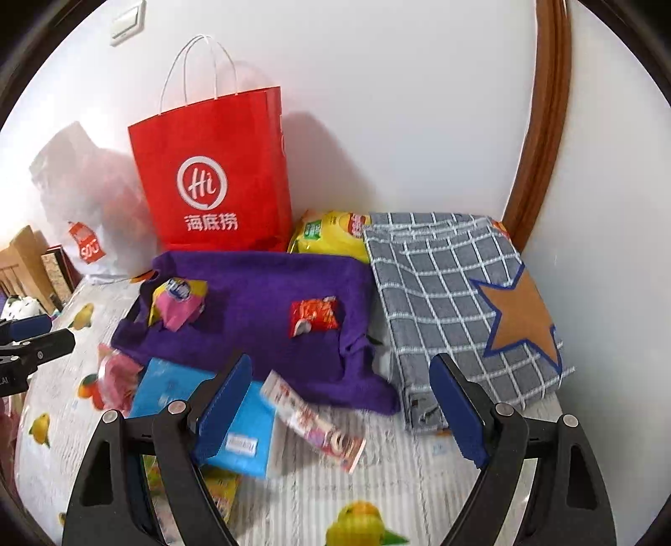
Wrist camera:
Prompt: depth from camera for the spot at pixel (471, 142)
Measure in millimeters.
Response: 378 mm, roughly.

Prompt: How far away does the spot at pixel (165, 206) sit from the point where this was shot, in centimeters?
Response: Somewhere near 32.3 cm.

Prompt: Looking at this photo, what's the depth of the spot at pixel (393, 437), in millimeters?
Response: It's 230 mm away.

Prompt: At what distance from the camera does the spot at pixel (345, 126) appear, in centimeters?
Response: 36.7 cm, roughly.

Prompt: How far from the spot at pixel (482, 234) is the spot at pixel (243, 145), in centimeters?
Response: Roughly 37.7 cm.

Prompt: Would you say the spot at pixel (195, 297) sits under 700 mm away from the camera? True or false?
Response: true

